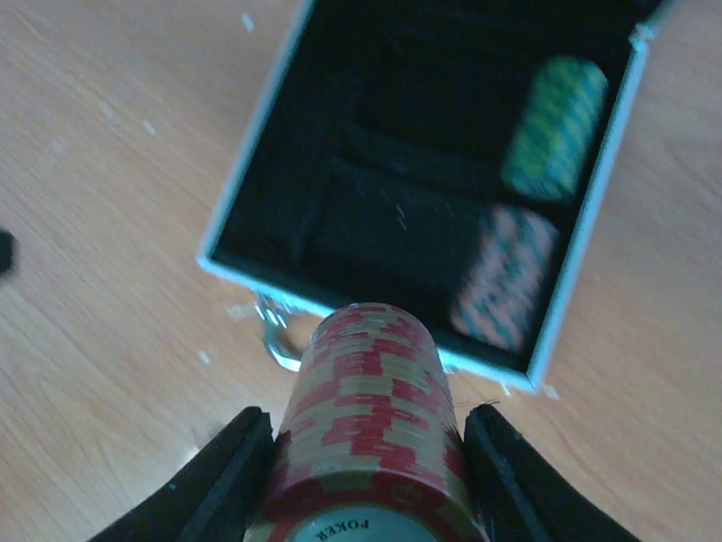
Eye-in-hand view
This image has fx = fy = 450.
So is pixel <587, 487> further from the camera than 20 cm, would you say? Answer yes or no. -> Yes
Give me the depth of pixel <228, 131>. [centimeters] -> Depth: 31.8 cm.
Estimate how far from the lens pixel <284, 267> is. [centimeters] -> I'd estimate 27.4 cm.
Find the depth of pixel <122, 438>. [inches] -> 11.6 in.
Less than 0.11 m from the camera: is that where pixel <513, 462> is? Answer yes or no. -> Yes
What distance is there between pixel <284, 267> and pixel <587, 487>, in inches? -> Roughly 8.4 in in a straight line.
